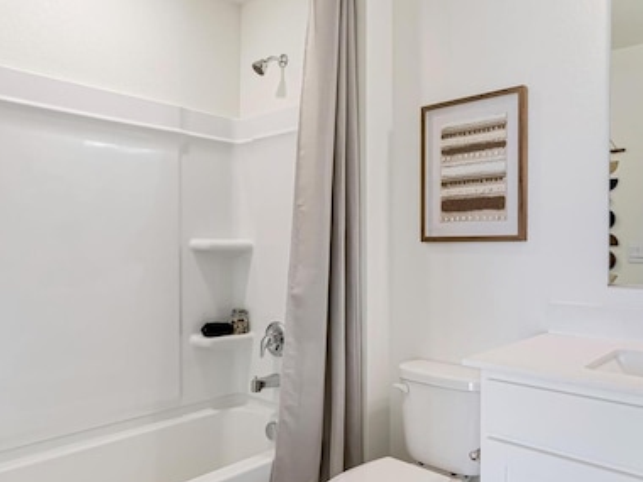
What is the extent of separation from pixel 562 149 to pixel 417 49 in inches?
32.6

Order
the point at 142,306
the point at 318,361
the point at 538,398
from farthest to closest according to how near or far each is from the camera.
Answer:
the point at 142,306 > the point at 318,361 > the point at 538,398

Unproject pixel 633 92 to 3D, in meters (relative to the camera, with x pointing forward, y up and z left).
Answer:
(1.46, 0.48, -1.01)

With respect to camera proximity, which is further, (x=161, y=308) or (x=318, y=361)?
(x=161, y=308)

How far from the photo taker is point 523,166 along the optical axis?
5.53 feet

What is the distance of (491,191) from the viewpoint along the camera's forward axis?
1791mm

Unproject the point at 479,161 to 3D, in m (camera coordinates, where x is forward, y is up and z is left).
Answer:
(1.84, 0.31, -0.62)

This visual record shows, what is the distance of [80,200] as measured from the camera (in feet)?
7.17

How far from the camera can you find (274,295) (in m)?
2.44

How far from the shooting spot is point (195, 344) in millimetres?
2434

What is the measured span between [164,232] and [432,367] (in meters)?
1.40

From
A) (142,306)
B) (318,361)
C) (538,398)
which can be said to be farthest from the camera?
(142,306)

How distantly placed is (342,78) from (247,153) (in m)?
0.78

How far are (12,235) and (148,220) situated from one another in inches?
19.7

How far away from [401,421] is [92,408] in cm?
129

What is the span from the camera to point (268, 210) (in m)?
2.48

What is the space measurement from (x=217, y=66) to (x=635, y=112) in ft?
6.62

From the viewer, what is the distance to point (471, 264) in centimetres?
186

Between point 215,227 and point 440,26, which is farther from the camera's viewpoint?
point 215,227

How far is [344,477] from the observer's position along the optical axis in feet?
5.15

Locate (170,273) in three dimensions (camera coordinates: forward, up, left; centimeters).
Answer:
(242, -16, 69)

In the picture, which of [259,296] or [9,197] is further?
[259,296]

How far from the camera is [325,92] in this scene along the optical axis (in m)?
1.98
